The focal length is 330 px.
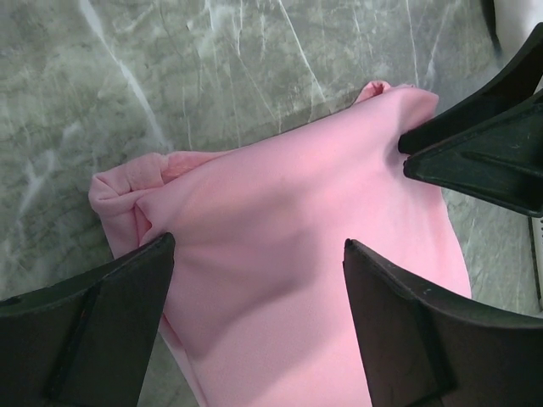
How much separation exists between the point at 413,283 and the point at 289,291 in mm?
93

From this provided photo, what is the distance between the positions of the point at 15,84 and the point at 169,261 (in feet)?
0.294

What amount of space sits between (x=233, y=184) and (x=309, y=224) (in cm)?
5.3

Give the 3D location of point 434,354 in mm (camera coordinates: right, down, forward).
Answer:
(33, 30, 66)

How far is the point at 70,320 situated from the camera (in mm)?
75

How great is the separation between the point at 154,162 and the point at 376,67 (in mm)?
192

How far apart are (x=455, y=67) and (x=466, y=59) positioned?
1.15 inches

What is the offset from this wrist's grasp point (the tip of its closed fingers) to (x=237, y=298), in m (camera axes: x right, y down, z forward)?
(-0.010, 0.028, 0.014)

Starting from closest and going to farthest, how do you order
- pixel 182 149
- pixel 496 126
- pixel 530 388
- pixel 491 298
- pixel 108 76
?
pixel 530 388
pixel 108 76
pixel 182 149
pixel 496 126
pixel 491 298

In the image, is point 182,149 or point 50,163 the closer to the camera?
point 50,163

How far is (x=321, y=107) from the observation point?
0.721ft

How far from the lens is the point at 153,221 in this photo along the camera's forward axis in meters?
0.142

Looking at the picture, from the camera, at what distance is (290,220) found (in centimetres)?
18.2

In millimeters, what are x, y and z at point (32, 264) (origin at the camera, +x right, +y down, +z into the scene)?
(-92, 23, 127)

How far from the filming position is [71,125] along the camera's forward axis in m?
0.135

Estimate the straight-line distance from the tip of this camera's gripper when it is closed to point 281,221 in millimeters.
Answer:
33

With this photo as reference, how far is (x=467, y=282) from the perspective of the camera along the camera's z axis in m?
0.285

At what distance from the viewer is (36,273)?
12.8 cm

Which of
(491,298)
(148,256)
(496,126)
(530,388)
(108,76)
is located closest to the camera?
(530,388)

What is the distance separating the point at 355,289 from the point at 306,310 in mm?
62

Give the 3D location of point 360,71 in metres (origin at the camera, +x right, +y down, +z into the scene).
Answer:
(0.066, -0.099, 0.243)

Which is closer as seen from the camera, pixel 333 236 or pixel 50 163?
pixel 50 163

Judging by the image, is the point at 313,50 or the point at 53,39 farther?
the point at 313,50

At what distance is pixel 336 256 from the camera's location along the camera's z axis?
0.651 ft

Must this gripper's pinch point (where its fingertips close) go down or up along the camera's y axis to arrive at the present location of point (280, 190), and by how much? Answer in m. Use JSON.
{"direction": "up", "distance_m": 0.026}

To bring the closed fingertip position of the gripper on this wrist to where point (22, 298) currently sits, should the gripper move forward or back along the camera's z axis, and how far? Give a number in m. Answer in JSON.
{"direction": "back", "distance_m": 0.071}

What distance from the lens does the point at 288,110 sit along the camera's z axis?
0.203m
